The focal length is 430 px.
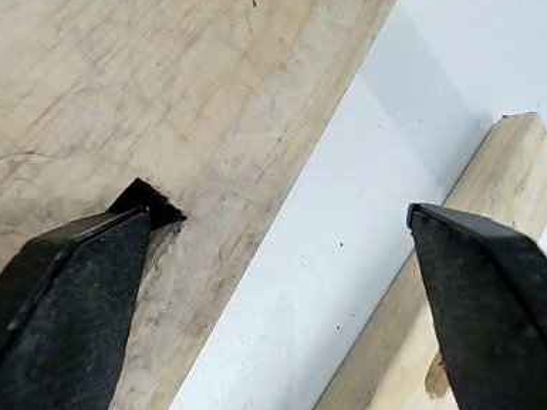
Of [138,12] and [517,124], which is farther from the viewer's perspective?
[517,124]

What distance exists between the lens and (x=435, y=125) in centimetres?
18.8

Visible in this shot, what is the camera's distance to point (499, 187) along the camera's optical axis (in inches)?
6.78

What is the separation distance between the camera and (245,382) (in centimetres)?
13.2

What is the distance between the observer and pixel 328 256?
15.3cm

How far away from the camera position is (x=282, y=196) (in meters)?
0.115

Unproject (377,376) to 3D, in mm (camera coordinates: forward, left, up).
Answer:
(136, -33, -54)

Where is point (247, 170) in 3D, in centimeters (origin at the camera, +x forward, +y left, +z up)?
(11.2, 0.7, 0.9)

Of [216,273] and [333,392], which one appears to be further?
[333,392]

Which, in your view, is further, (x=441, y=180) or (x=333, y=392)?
(x=441, y=180)

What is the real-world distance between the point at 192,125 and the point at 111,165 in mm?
21

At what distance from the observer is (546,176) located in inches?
7.45

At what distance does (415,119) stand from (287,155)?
91 mm

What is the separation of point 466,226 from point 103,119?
0.257 feet

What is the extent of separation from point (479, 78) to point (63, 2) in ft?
0.603

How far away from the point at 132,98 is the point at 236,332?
74 millimetres

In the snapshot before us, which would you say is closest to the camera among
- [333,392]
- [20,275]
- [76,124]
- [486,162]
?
[20,275]

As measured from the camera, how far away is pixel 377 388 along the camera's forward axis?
0.134 metres

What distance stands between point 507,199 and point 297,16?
0.380 ft

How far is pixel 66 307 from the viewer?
66mm

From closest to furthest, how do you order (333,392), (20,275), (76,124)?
(20,275), (76,124), (333,392)

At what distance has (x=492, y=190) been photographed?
0.561 ft

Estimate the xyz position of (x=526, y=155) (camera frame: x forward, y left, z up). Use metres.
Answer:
(0.182, -0.108, 0.021)
